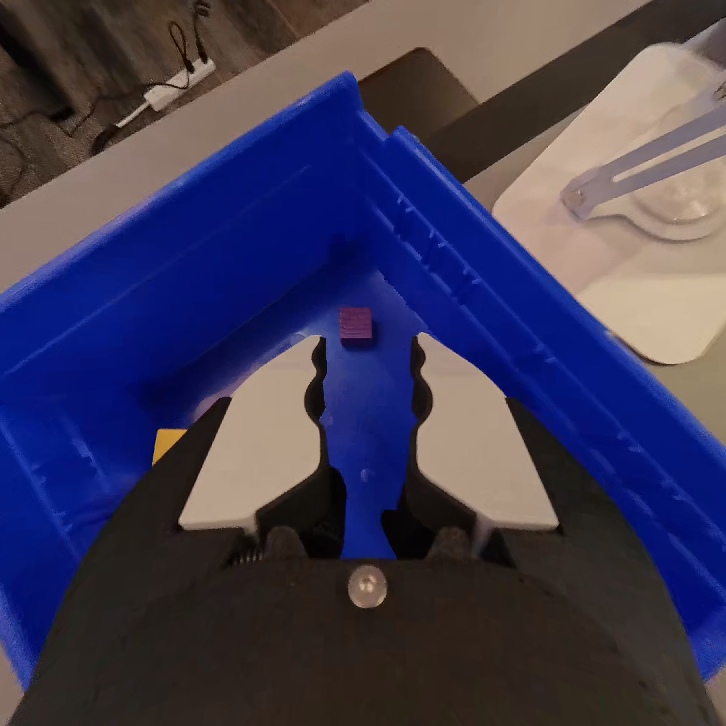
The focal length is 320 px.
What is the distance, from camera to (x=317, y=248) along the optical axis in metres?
0.214

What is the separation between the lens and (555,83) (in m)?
0.255

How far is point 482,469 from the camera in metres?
0.071

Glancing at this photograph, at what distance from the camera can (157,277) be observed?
156 mm

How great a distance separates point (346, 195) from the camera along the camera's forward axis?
189 mm

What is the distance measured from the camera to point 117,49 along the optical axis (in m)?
1.184

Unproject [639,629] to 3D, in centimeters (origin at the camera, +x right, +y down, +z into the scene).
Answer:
(4.1, 3.9, 4.7)

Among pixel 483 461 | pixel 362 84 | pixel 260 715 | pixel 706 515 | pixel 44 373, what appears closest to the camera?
pixel 260 715

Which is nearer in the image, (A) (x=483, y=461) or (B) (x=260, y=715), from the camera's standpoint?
(B) (x=260, y=715)

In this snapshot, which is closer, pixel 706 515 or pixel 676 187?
pixel 706 515

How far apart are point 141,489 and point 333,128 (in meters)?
0.159

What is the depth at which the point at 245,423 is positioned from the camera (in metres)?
0.083

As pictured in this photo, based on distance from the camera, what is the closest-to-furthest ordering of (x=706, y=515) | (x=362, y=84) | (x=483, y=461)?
(x=483, y=461), (x=706, y=515), (x=362, y=84)

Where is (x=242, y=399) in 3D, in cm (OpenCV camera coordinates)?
(-3.4, 1.0, 9.1)

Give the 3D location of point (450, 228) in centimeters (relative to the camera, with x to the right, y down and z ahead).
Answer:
(3.8, -5.9, 14.1)

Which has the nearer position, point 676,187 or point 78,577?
point 78,577

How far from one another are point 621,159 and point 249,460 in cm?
24.1

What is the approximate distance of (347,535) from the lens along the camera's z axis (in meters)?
0.195

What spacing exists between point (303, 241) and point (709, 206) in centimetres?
27.7

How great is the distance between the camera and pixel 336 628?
0.145 feet

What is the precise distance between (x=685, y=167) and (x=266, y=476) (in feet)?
0.759

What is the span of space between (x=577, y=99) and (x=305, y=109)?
0.247 metres

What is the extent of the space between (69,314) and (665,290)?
34.2cm
